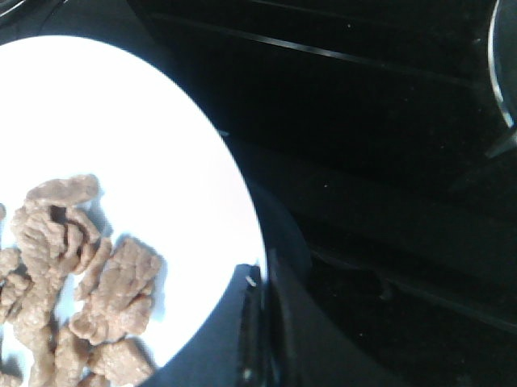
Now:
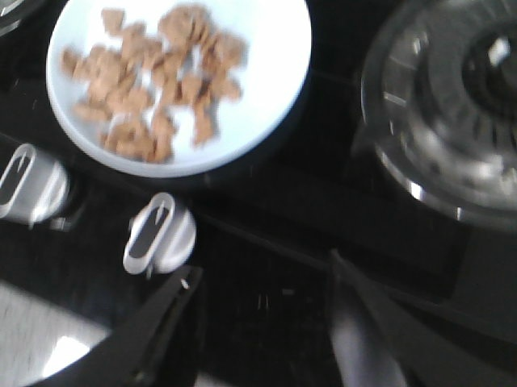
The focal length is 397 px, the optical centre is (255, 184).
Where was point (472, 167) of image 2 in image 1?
out of view
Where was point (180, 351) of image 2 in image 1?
on the gripper
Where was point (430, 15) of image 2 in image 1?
out of view
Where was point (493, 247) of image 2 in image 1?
out of view
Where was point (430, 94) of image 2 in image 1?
out of view
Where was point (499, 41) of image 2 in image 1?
out of view
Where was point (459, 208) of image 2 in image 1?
out of view
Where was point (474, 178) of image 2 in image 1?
out of view
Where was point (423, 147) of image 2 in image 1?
out of view
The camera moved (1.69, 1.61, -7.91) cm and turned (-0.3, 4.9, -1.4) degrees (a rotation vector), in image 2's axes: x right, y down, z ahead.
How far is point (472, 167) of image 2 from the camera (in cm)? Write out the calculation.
Match in image 1: out of view, so can't triangulate
Depth by eye ≈ 24.0 cm
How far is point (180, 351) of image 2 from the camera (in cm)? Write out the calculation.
Match in image 1: it moves with the camera, so can't triangulate
Depth by eye ≈ 8.8 cm
